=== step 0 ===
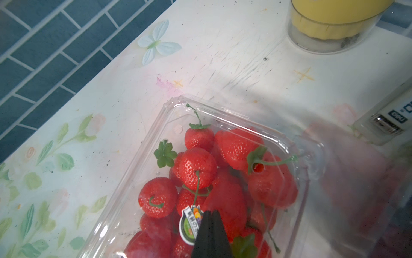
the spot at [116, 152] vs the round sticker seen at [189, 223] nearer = round sticker seen at [189, 223]
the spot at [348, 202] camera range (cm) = 15.0
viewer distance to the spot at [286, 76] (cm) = 21.3
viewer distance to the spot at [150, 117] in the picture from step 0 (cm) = 25.2
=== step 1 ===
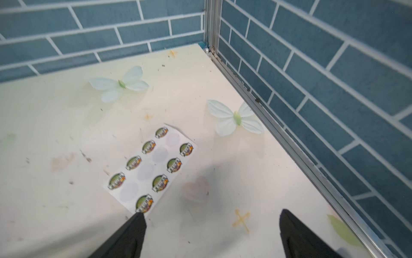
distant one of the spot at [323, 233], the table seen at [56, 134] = table seen at [56, 134]
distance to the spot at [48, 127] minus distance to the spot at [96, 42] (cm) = -7.1
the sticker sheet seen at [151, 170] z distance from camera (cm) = 21.0
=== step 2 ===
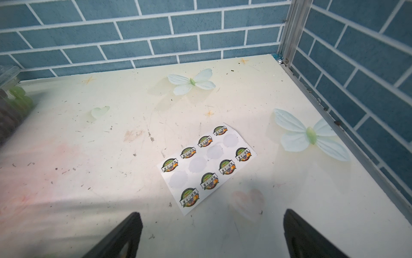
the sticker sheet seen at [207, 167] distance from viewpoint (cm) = 19.4
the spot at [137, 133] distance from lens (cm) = 23.9
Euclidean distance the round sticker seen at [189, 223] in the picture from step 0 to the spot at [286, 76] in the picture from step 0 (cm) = 21.9
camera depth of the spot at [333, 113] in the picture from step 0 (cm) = 18.1
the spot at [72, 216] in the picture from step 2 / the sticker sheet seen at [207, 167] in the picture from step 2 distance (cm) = 16.4
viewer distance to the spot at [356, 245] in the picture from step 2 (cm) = 13.8
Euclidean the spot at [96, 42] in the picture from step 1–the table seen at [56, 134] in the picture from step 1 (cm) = 19.9
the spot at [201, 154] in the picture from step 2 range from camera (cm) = 20.7
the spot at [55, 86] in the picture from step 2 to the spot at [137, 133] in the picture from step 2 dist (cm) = 28.5
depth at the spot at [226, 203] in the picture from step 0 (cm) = 12.3
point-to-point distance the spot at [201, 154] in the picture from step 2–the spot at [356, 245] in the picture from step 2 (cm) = 18.2
